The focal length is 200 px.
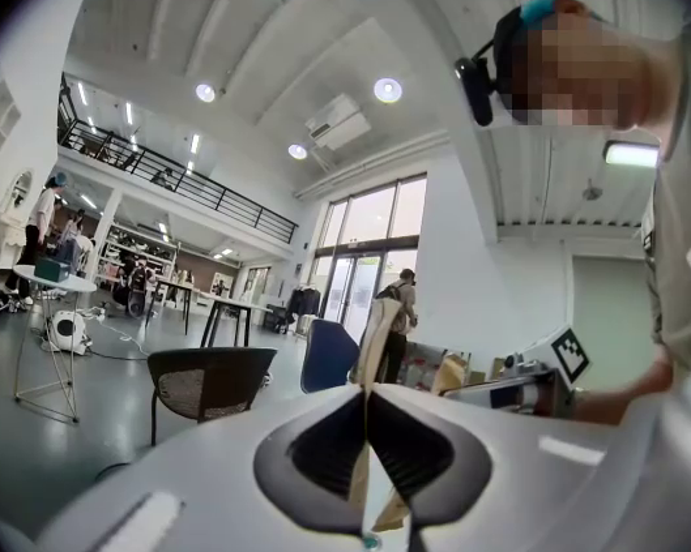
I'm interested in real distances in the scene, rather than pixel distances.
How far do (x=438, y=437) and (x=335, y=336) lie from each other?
3.909 feet

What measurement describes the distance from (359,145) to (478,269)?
4.220 m

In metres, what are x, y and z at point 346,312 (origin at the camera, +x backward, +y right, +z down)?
(-4.231, 0.024, 0.798)

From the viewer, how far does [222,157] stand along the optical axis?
4437 millimetres

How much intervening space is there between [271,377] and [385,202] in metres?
4.163

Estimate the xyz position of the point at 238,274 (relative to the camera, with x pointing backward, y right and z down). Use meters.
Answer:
(-6.165, -3.553, -0.080)

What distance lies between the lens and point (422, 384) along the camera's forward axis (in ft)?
6.795

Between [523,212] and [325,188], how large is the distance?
4.964 metres

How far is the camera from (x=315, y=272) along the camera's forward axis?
17.589 ft

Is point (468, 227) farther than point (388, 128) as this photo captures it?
No

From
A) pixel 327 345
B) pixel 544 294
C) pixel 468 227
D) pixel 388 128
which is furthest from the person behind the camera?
pixel 388 128

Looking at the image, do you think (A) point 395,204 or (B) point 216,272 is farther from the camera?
(B) point 216,272

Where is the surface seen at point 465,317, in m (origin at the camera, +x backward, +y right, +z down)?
(-2.407, 1.670, 0.568)

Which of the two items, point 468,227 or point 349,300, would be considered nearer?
point 468,227

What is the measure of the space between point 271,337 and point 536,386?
4.748 meters

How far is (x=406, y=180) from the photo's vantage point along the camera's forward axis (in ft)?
13.733

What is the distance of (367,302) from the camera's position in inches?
155.34

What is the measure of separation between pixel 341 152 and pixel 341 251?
2824 mm

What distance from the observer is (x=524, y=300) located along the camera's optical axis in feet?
6.410

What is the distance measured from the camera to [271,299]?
563.6 cm

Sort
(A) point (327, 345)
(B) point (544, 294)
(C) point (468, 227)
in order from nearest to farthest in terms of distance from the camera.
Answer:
(A) point (327, 345)
(B) point (544, 294)
(C) point (468, 227)

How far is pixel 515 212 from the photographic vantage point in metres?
2.000

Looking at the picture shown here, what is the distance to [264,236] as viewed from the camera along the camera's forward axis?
5.609m
